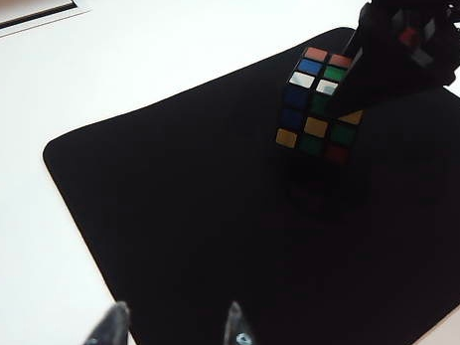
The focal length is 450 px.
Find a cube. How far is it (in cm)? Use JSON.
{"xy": [306, 130], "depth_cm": 34.9}
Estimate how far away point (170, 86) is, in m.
0.459
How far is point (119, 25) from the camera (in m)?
0.538
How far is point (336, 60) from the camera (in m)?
0.343
